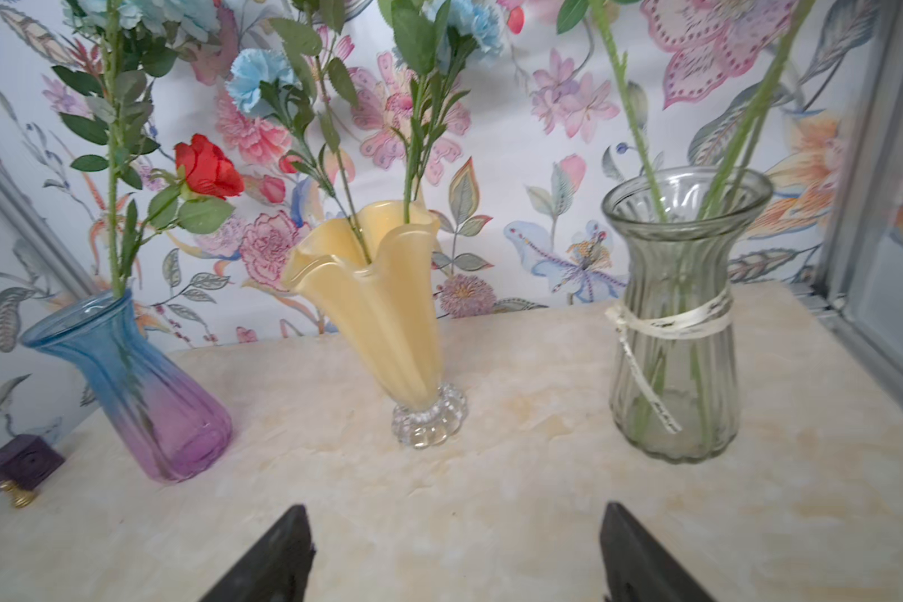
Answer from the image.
Ignoring sideways offset, the blue flower at column 259, row 67 is ahead of the fingertips along the gripper's pointing direction by 36.9 cm.
The axial distance from the jaws to the yellow vase is 21.3 cm.
For the TCP to aim directly at the blue flower at column 259, row 67, the required in-plane correction is 19.6 cm to the left and 12.7 cm up.
